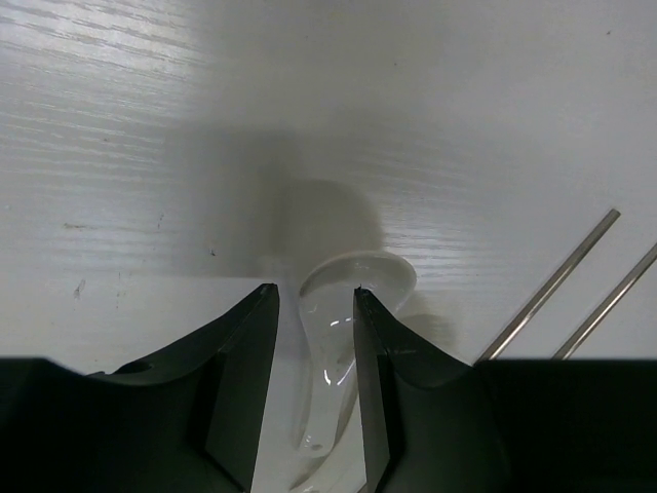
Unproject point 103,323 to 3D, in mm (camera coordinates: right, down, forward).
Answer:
(-85, 28, 152)

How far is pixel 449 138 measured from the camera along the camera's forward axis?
5.71 inches

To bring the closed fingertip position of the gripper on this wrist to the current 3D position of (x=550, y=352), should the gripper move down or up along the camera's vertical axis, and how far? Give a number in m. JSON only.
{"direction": "down", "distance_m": 0.038}

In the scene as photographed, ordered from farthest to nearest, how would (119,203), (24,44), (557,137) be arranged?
1. (557,137)
2. (119,203)
3. (24,44)

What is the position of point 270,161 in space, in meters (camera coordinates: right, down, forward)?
(-0.020, -0.030, 0.136)

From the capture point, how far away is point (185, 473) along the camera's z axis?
0.07 meters

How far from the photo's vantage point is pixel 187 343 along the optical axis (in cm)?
9.1

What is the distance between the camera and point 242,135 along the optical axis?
130 millimetres

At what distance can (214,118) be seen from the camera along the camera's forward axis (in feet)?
0.41

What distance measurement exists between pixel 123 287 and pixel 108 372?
4.2cm

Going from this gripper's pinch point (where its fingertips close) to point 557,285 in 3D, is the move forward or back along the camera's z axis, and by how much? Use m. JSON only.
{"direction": "forward", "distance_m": 0.041}

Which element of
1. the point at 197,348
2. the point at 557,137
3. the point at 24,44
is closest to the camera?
the point at 197,348

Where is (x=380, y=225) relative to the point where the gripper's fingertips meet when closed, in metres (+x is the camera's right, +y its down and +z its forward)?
(0.026, -0.026, 0.007)

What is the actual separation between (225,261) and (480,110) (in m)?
0.11

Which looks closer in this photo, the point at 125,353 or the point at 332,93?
the point at 332,93

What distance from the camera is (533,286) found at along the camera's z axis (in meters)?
0.19

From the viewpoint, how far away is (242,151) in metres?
0.13

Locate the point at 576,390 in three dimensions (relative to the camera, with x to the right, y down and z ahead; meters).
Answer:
(0.020, 0.011, 0.033)

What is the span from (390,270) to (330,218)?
34 mm

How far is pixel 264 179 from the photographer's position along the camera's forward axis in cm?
13.8

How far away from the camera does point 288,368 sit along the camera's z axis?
0.594 feet

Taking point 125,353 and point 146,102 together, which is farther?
point 125,353

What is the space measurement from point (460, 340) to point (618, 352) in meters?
0.11

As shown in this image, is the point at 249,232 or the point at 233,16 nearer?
the point at 233,16

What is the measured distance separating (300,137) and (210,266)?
2.27 inches

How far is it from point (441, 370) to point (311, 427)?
0.488 ft

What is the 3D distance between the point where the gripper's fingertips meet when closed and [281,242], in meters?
0.02
